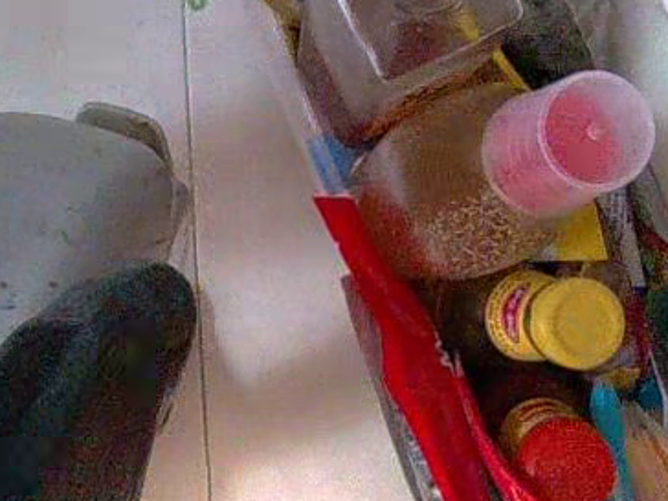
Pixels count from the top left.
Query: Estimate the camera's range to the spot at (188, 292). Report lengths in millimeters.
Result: 103
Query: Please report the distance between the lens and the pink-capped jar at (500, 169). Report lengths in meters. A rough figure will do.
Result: 0.23
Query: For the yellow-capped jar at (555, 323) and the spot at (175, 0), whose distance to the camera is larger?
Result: spot at (175, 0)
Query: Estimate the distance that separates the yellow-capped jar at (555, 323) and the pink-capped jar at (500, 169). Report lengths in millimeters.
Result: 72
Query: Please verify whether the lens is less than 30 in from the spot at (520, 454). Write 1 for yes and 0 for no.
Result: 1
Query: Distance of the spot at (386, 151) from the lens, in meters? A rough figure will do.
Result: 0.29
